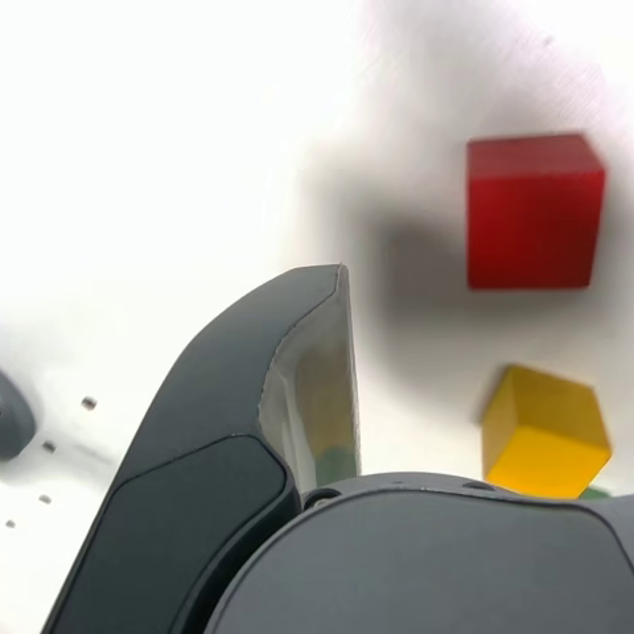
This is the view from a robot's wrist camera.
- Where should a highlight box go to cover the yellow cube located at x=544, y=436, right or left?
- Right
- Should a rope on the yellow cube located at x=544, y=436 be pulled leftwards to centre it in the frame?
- Yes
